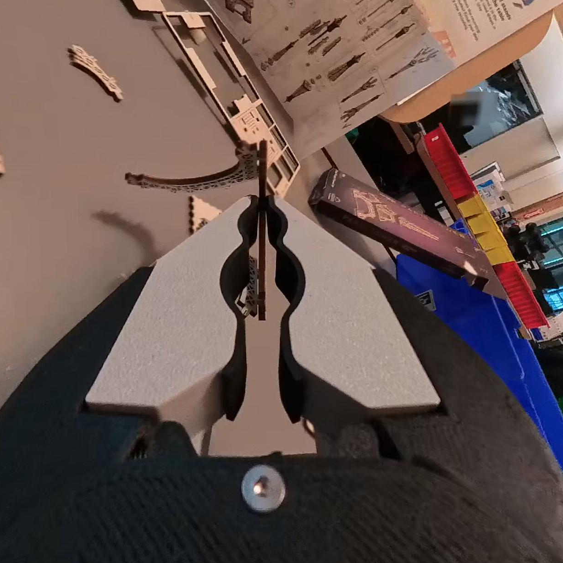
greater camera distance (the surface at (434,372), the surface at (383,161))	The surface at (383,161)
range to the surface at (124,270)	158 millimeters
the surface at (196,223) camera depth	204 millimeters
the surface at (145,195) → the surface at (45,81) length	67 millimeters
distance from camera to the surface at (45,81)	153 millimeters
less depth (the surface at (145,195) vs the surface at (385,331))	The surface at (385,331)
